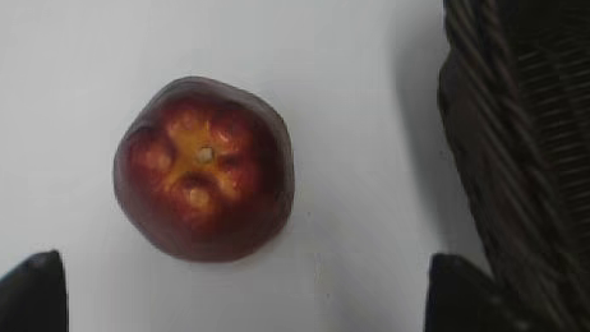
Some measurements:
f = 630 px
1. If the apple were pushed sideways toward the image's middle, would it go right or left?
Right
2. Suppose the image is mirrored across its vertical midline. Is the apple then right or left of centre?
Right
